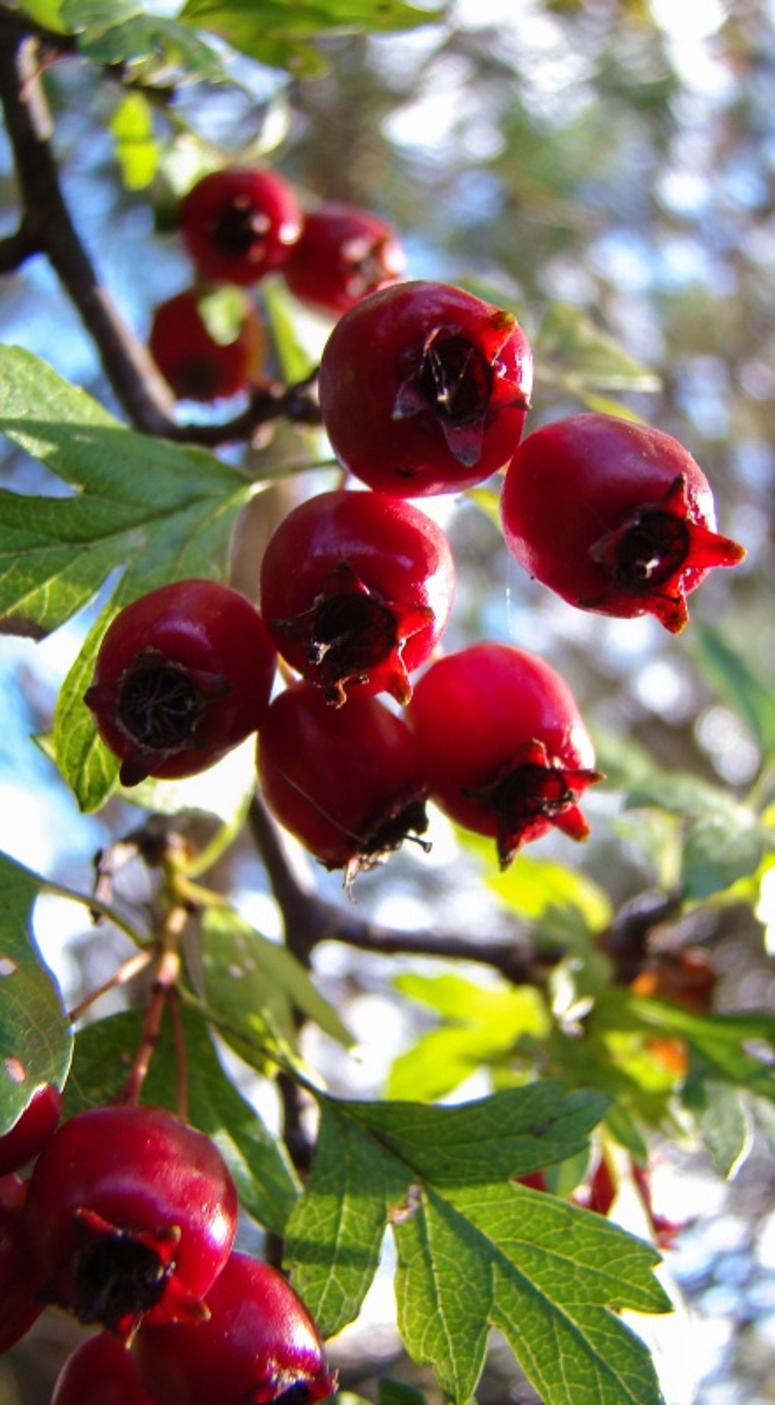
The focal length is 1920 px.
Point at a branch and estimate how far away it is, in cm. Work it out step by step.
Location: (364, 932)
Opposite edges: (269, 880), (540, 982)
Span in the image = √((540 - 269)² + (982 - 880)²) = 290 px
Real span ≈ 2.3 cm
Distance = focal length × real span / span in the image = 1920 × 2.3 / 290 = 15.2 cm
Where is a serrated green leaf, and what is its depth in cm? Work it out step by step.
Location: (202, 1105)
Opposite edges: (86, 1026), (296, 1189)
Span in the image = √((296 - 86)² + (1189 - 1026)²) = 266 px
Real span ≈ 1.7 cm
Distance = focal length × real span / span in the image = 1920 × 1.7 / 266 = 12.3 cm
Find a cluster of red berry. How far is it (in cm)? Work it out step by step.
Location: (403, 572)
Opposite edges: (340, 862), (466, 292)
Span in the image = √((466 - 340)² + (862 - 292)²) = 584 px
Real span ≈ 3.1 cm
Distance = focal length × real span / span in the image = 1920 × 3.1 / 584 = 10.2 cm
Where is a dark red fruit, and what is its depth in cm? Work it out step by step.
Location: (612, 517)
Opposite edges: (514, 456), (705, 575)
Span in the image = √((705 - 514)² + (575 - 456)²) = 225 px
Real span ≈ 1.2 cm
Distance = focal length × real span / span in the image = 1920 × 1.2 / 225 = 10.2 cm
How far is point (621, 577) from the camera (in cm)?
10.0
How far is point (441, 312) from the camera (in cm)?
9.9
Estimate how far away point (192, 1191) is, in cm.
9.6
